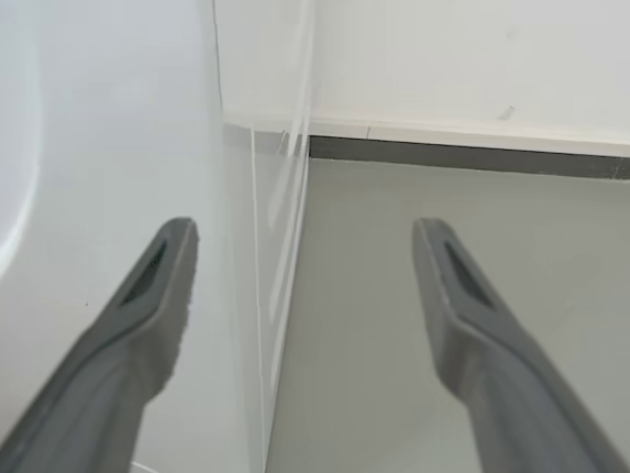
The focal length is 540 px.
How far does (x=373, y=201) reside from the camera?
0.843 metres

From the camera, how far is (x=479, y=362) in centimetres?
8.3

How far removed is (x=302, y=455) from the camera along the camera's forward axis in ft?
1.769

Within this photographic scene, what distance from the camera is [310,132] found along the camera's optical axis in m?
0.889

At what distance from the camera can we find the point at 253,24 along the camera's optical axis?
0.239 meters

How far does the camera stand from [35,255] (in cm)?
25.4

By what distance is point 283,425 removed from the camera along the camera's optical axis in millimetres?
563

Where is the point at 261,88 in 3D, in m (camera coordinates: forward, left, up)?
(0.281, 0.029, 0.078)

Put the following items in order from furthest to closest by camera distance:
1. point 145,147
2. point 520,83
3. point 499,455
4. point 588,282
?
point 520,83, point 588,282, point 145,147, point 499,455

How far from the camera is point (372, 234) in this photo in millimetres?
787

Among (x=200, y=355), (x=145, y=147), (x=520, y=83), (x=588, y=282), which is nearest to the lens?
(x=145, y=147)

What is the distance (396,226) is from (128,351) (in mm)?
734

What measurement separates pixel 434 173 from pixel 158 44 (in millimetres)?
767

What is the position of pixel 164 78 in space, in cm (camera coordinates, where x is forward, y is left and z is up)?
(18.6, 5.3, 5.6)

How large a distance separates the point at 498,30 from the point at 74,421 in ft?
2.677

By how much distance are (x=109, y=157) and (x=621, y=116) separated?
33.15 inches

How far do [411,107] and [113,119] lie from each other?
715 mm

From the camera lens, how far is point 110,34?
177 millimetres

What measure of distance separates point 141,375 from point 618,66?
878mm

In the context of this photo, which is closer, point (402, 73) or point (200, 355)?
point (200, 355)

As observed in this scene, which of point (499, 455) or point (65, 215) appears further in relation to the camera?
point (65, 215)

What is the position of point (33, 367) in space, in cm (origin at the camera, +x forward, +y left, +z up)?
(32.2, 16.9, -7.8)

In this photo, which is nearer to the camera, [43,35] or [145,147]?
[43,35]
